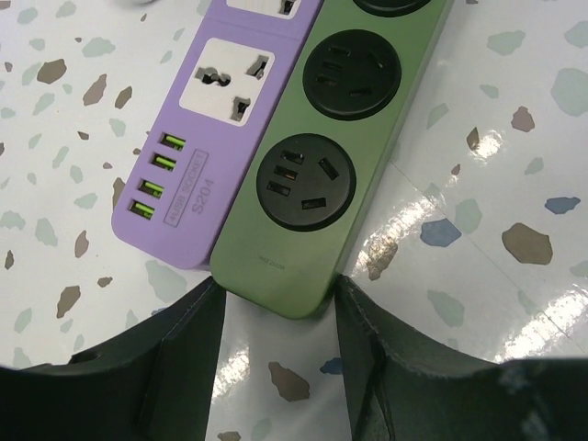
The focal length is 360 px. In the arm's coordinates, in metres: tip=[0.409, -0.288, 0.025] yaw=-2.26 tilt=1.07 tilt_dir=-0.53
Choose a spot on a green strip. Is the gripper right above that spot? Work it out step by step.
Green strip: pixel (275, 257)
Spot straight below the gripper: (280, 282)
Offset right in the picture: about 0.005 m
Offset up in the picture: about 0.008 m
Picture right, in the arm's axes = (cos(yaw), sin(yaw)) = (cos(-2.26), sin(-2.26)) = (-0.636, -0.772)
Picture up, in the arm's axes = (-sin(yaw), cos(yaw)) = (0.772, -0.636)
Move = offset right * picture right + offset up * picture up = 0.005 * (-0.636, -0.772) + 0.008 * (0.772, -0.636) = (0.003, -0.009) m
Target = tip + move = (0.409, -0.288) + (0.003, -0.009) = (0.412, -0.297) m
Distance to move = sqrt(0.003^2 + (-0.009)^2) = 0.009 m
Lined up (within 0.02 m)? 0.009 < 0.02, so yes
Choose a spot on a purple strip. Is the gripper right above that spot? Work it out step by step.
Purple strip: pixel (175, 202)
Spot straight below the gripper: (280, 282)
Offset right in the picture: about -0.037 m
Offset up in the picture: about 0.031 m
Picture right, in the arm's axes = (cos(yaw), sin(yaw)) = (cos(-2.26), sin(-2.26)) = (-0.636, -0.772)
Picture up, in the arm's axes = (-sin(yaw), cos(yaw)) = (0.772, -0.636)
Move = offset right * picture right + offset up * picture up = -0.037 * (-0.636, -0.772) + 0.031 * (0.772, -0.636) = (0.047, 0.009) m
Target = tip + move = (0.409, -0.288) + (0.047, 0.009) = (0.456, -0.279) m
Distance to move = sqrt(0.047^2 + 0.009^2) = 0.048 m
Lined up (within 0.02 m)? 0.048 >= 0.02, so no
